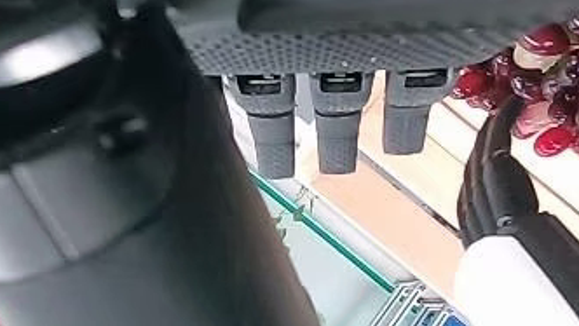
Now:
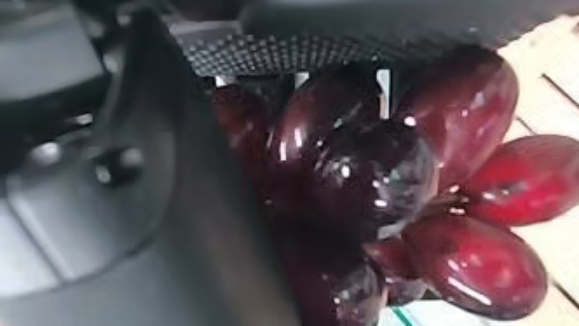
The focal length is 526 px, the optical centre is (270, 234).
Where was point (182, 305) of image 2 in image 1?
moved
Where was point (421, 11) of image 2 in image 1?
on the gripper
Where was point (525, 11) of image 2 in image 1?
on the gripper
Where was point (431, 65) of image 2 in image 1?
moved
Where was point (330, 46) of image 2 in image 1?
on the gripper
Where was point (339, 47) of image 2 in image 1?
on the gripper
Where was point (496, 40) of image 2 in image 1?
on the gripper
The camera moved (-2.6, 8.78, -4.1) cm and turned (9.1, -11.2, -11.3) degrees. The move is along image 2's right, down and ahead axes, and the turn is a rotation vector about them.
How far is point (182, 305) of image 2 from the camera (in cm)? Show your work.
Match in image 1: it moved, so can't triangulate
Depth by eye: about 6.2 cm
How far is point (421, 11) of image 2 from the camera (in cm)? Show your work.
Match in image 1: it moves with the camera, so can't triangulate
Depth by eye: about 6.4 cm
